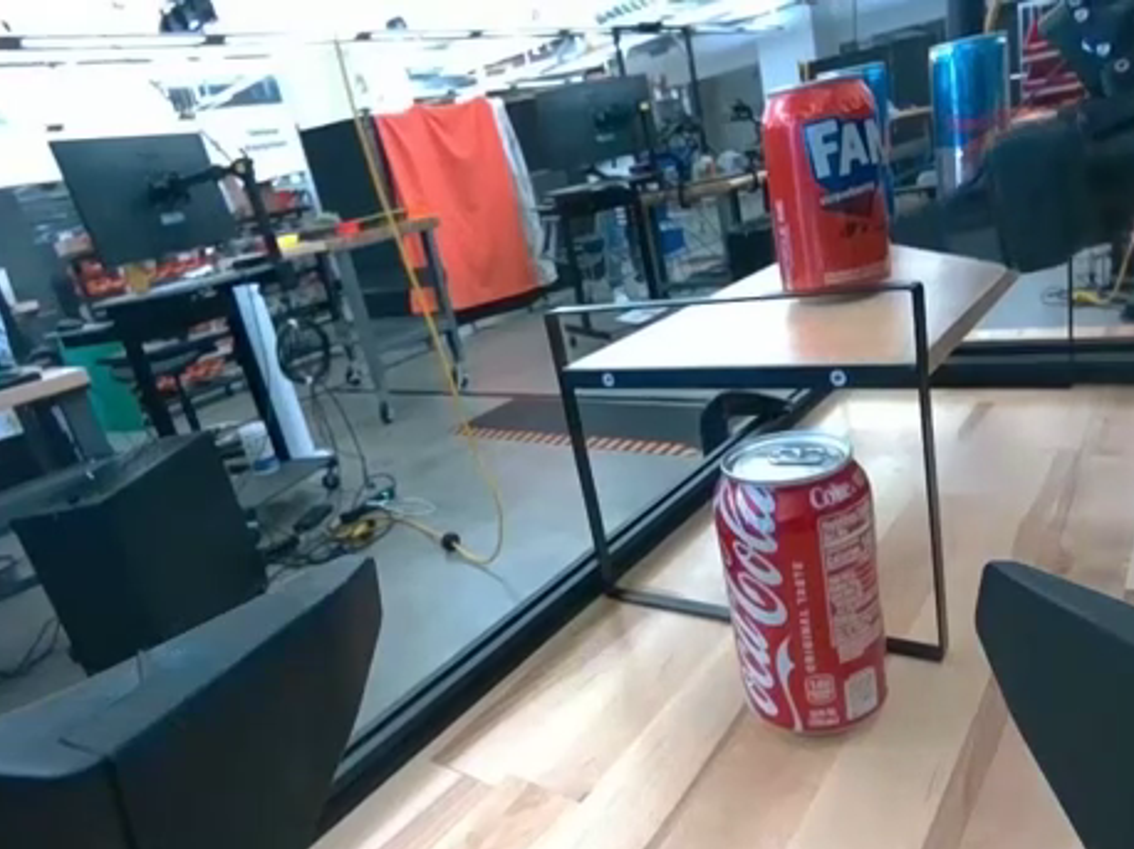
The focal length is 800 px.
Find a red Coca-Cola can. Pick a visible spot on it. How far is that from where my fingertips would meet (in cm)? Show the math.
Where the fingertips would meet: pixel (683, 594), depth ≈ 11.0 cm
Red Coca-Cola can: pixel (805, 585), depth ≈ 31.6 cm
Forward = object depth - fingertip depth = 31.6 - 11.0 = 20.6 cm
Right of the fingertips ≈ 6.8 cm
Down from the fingertips ≈ 3.3 cm
Straight-line distance = √(forward² + right² + down²) = √(20.6² + 6.8² + 3.3²) = 21.9 cm
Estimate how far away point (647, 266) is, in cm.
482.1
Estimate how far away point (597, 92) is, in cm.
437.1
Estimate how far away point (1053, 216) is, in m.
0.33
